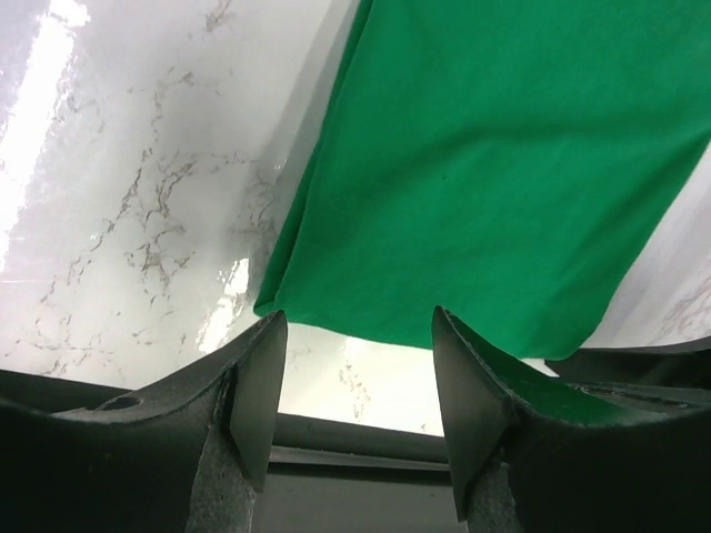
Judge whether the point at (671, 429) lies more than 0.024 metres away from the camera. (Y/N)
Y

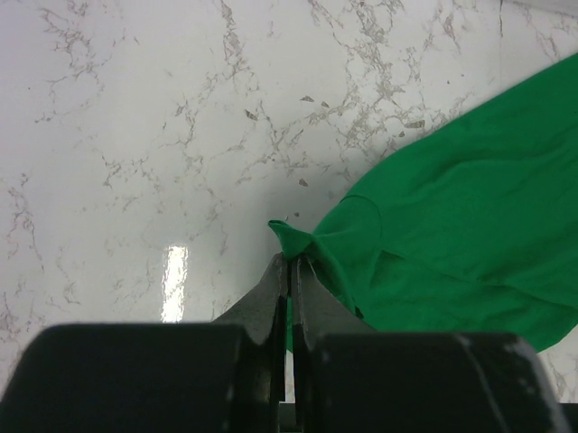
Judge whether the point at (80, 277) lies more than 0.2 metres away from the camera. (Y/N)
Y

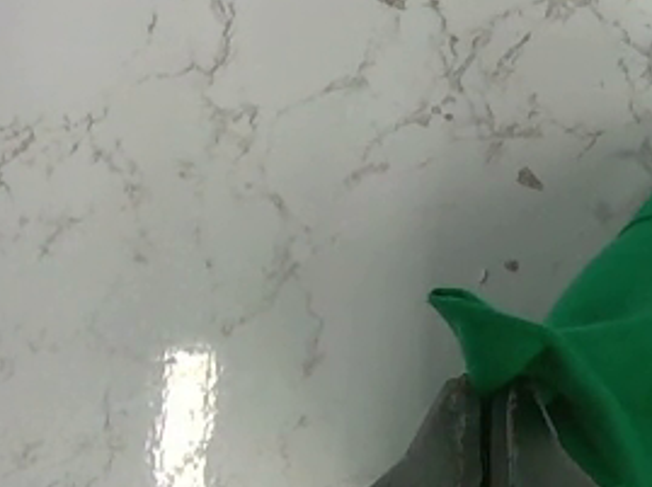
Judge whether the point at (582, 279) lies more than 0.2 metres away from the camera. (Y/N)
Y

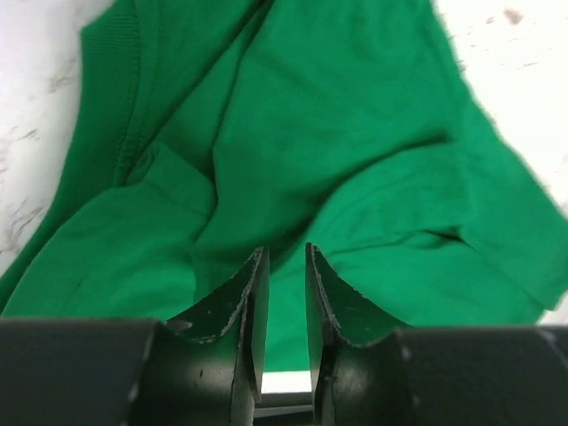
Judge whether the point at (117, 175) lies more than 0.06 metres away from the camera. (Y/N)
Y

